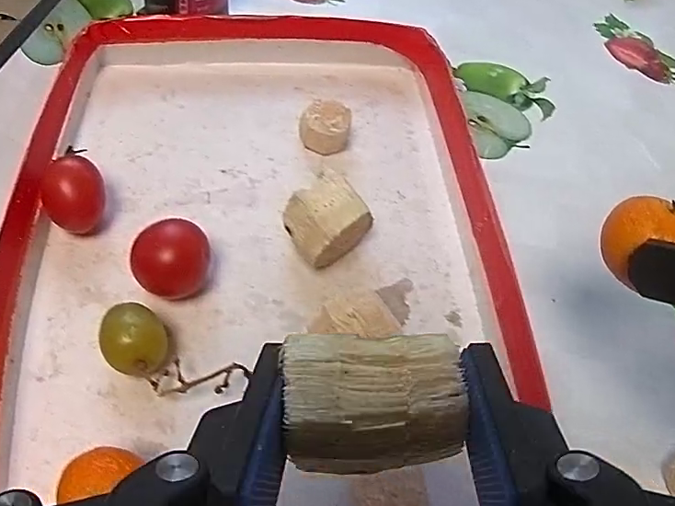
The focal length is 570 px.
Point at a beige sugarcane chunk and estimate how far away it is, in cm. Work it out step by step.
Pixel: (324, 219)
Opposite edges: (293, 243), (357, 195)
Apparent span = √((357 - 293)² + (243 - 195)²) = 80 px
Physical span ≈ 3.2 cm
Distance from the camera = focal length × physical span / apparent span = 570 × 3.2 / 80 = 22.8 cm
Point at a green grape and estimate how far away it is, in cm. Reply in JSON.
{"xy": [130, 335], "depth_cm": 18.7}
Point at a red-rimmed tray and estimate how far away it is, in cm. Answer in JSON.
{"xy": [186, 110], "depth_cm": 29.0}
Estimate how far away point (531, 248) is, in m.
0.271
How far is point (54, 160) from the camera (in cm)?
22.4
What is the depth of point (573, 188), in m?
0.302
